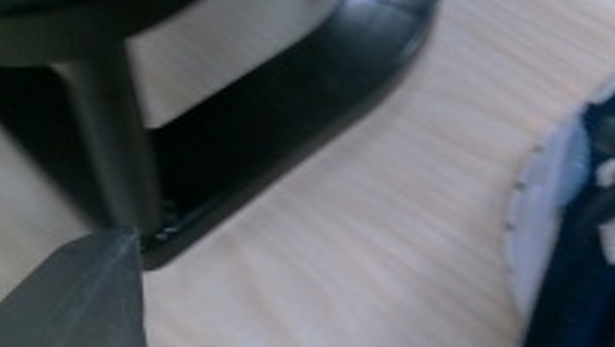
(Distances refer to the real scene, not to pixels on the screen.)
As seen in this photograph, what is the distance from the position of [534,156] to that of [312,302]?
0.10 meters

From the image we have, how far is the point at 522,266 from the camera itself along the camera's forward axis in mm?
215

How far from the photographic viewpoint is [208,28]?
0.915ft

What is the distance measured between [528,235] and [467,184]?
0.03m

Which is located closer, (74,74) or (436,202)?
(74,74)

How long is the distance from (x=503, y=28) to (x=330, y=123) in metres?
0.10

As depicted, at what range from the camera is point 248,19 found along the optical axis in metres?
0.28

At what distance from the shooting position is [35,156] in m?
0.22

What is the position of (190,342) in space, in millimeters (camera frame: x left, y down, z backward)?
(35, 51, -198)

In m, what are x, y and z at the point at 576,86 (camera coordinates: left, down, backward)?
(-0.110, -0.035, -0.270)

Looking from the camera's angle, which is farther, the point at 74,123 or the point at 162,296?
the point at 74,123

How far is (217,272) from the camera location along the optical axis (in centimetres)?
21.3

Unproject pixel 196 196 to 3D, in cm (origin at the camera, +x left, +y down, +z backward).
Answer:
(3.6, 0.8, -21.8)

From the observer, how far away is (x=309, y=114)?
242mm

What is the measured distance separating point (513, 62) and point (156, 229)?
0.535 ft

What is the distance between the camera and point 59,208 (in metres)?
0.22

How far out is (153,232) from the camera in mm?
203

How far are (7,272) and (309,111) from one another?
0.12 meters

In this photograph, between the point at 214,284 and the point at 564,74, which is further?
the point at 564,74

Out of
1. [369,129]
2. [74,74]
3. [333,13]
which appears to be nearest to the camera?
[74,74]

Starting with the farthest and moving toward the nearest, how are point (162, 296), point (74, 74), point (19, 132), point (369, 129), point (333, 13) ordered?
point (333, 13) → point (369, 129) → point (19, 132) → point (162, 296) → point (74, 74)

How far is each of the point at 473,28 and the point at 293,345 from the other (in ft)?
0.54

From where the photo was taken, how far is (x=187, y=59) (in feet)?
0.88
